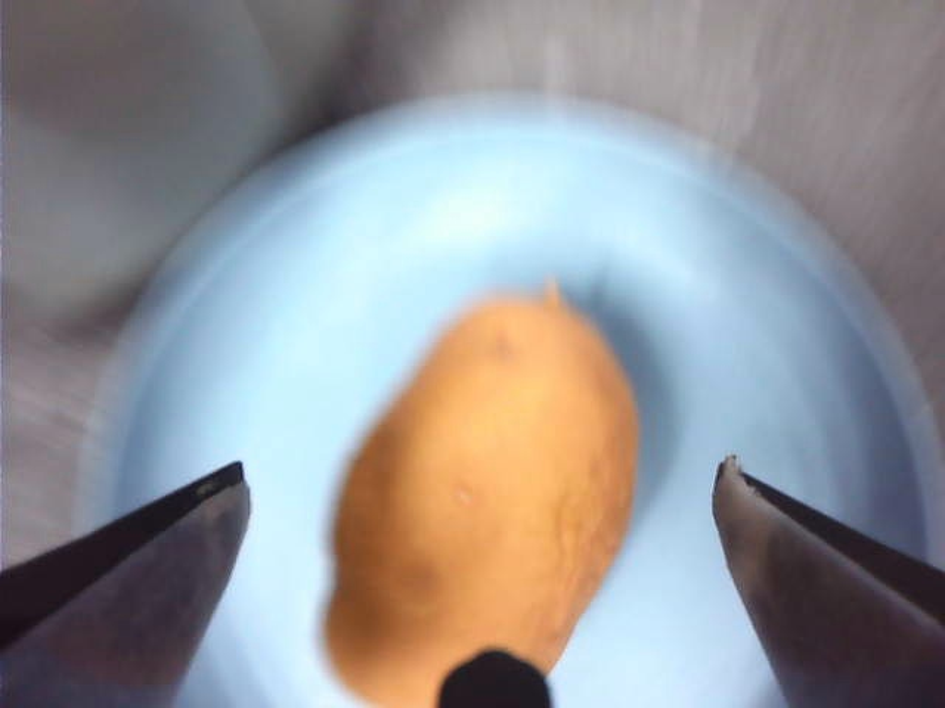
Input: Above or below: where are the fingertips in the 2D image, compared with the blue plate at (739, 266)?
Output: Below
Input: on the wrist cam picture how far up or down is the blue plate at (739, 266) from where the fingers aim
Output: Up: 3.1 centimetres
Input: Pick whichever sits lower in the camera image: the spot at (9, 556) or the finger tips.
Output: The spot at (9, 556)
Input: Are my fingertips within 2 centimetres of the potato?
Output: Yes
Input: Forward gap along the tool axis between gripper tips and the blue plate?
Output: 5.4 centimetres
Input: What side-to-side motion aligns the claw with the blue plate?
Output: Right: 6.6 centimetres
